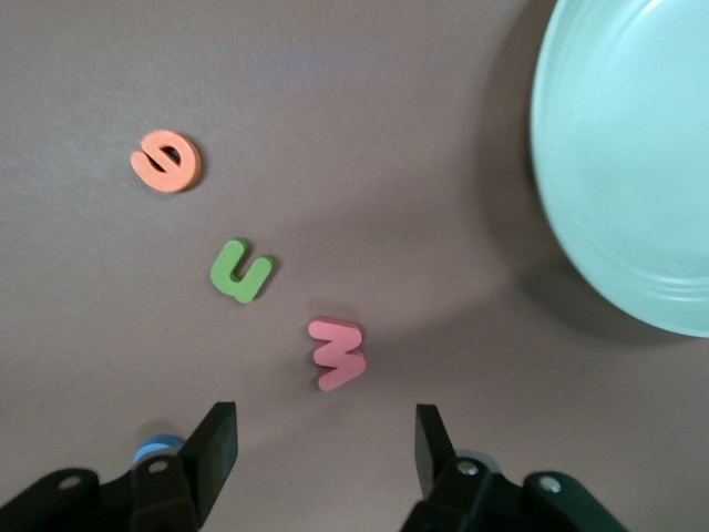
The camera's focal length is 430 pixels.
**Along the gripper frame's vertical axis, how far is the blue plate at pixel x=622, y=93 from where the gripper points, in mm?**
up: 132

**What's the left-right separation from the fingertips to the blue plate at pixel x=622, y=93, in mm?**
right: 127

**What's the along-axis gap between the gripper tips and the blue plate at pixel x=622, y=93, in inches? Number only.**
1.4

